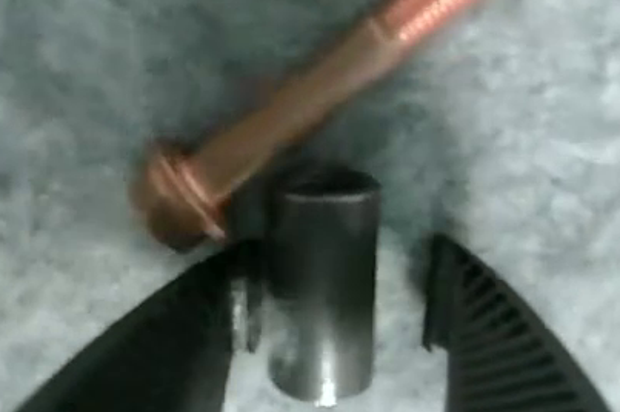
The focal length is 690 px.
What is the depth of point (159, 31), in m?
0.109
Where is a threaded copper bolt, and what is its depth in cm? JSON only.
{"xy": [180, 194], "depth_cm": 10.1}
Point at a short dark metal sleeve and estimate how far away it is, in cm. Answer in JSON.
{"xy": [323, 220], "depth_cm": 10.1}
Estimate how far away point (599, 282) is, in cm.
11.7
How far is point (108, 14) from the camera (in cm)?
10.9
